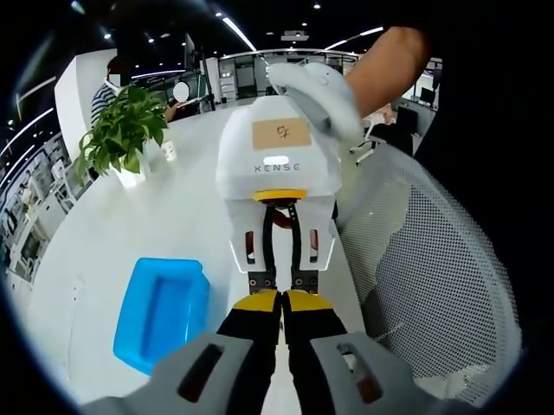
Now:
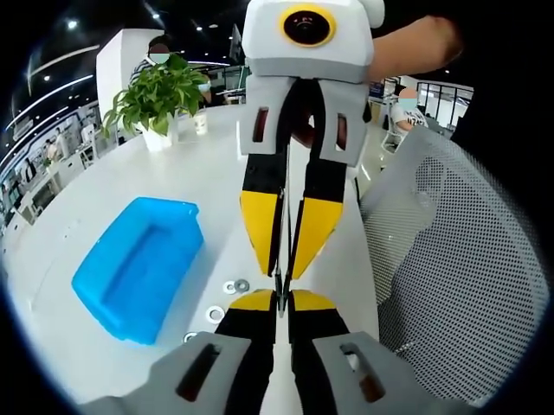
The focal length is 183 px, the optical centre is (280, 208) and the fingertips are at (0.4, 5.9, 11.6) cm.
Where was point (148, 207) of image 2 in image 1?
[153, 267]
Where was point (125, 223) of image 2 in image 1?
[137, 286]
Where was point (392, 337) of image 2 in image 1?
[376, 327]
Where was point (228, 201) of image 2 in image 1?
[220, 239]
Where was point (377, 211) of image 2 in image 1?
[352, 221]
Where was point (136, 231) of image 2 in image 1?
[149, 290]
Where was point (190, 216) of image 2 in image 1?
[195, 272]
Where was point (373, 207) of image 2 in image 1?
[348, 220]
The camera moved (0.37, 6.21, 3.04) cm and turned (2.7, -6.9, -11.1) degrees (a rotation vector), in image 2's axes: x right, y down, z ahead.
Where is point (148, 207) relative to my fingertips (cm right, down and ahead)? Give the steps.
In image 1: (153, 267)
Lens distortion: too large to triangulate
Depth ≈ 21.1 cm
Right of the camera ≈ -18.7 cm
Down from the camera ≈ -0.2 cm
Offset = (right, down, depth) − fingertips = (-18.7, -0.2, 21.1) − (0.4, 5.9, 11.6) = (-19.1, -6.1, 9.5) cm
Between the fingers? no
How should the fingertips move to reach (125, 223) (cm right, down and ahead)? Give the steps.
In image 1: (137, 286)
Lens distortion: too large to triangulate
Depth ≈ 18.3 cm
Right of the camera ≈ -21.3 cm
Down from the camera ≈ 2.1 cm
Offset = (right, down, depth) − fingertips = (-21.3, 2.1, 18.3) − (0.4, 5.9, 11.6) = (-21.7, -3.8, 6.7) cm
Between the fingers? no
